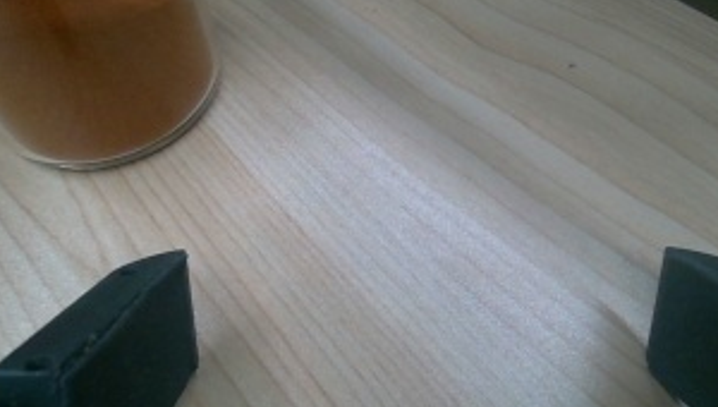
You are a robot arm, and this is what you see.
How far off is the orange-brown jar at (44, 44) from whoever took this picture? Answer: 4.2 inches.
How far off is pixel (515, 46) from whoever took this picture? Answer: 6.2 inches.
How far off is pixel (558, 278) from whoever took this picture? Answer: 4.7 inches.
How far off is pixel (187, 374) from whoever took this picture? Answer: 3.3 inches.
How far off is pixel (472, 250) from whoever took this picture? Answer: 4.8 inches.
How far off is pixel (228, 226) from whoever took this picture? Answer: 5.0 inches.
